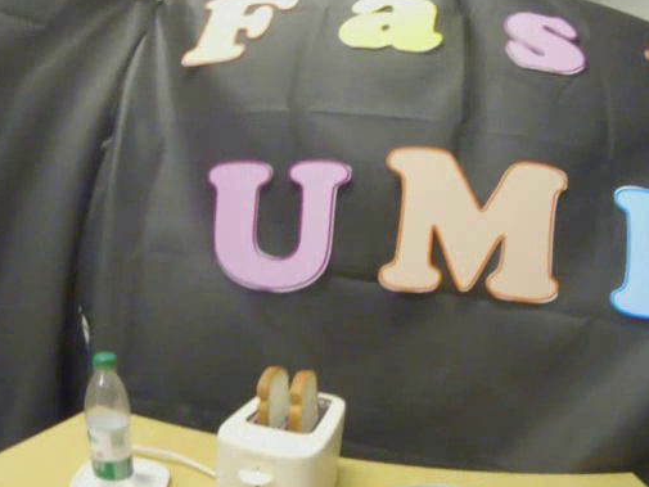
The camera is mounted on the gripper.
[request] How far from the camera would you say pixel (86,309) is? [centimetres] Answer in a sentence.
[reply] Pixel (86,309) sits 89.0 centimetres from the camera.
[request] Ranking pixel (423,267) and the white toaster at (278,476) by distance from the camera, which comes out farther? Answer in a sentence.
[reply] Seen from the camera, of pixel (423,267) and the white toaster at (278,476) the further one is pixel (423,267).
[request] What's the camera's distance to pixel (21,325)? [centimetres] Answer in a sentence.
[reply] Seen from the camera, pixel (21,325) lies at a depth of 79.2 centimetres.
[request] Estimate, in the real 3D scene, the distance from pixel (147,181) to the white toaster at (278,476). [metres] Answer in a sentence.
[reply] Measured point to point, pixel (147,181) and the white toaster at (278,476) are 0.809 metres apart.
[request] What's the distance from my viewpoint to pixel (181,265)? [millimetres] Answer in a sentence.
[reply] The estimated depth of pixel (181,265) from the camera is 873 millimetres.
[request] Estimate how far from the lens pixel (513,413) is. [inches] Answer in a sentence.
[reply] Along the camera's viewing axis, pixel (513,413) is 26.7 inches out.
